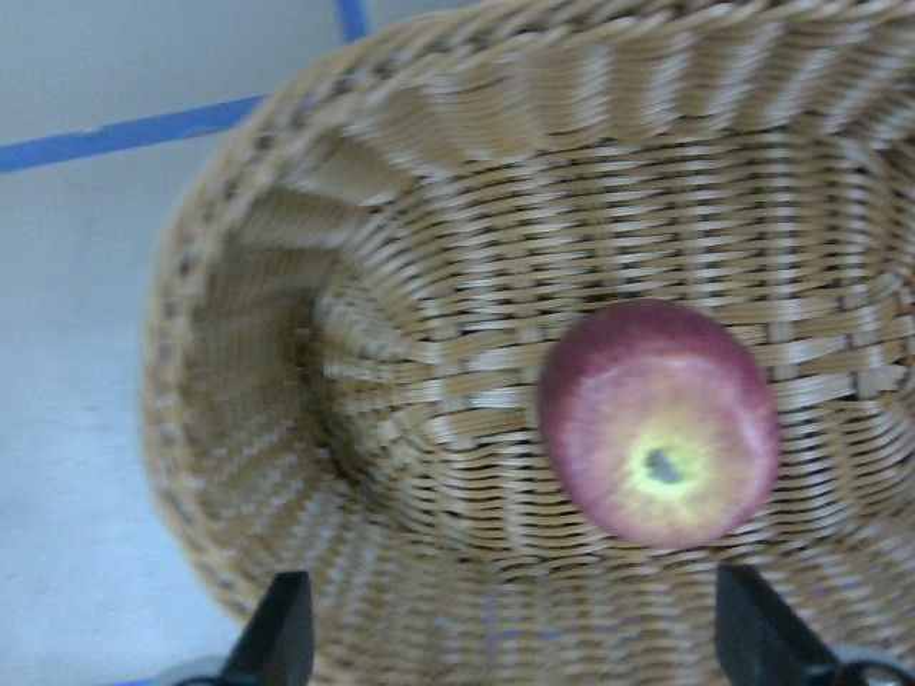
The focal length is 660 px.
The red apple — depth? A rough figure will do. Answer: 19 centimetres
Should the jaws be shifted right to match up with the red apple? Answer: yep
